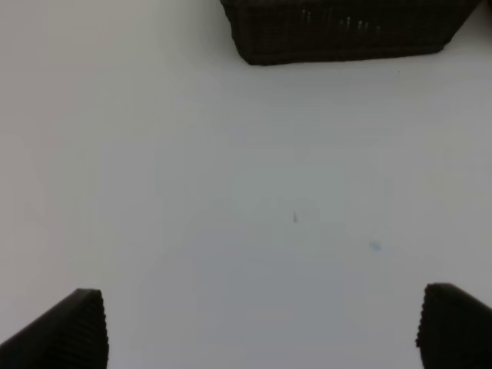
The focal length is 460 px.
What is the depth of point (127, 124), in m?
0.469
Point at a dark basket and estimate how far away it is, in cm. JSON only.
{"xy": [346, 34], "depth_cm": 48.6}
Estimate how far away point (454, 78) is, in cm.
51.7
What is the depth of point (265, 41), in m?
0.483
